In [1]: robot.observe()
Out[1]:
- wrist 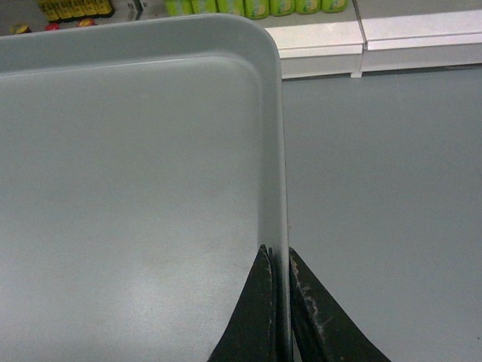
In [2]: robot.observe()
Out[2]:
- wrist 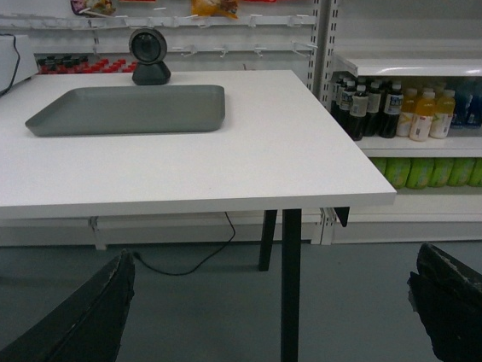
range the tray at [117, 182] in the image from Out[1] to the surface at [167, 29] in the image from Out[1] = 6.9 centimeters
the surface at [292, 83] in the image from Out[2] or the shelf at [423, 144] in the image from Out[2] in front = the surface at [292, 83] in the image from Out[2]
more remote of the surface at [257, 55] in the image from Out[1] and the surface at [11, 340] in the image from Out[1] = the surface at [257, 55] in the image from Out[1]
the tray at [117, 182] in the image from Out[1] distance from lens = 12.6 centimeters
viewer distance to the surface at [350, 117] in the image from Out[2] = 131.8 centimeters
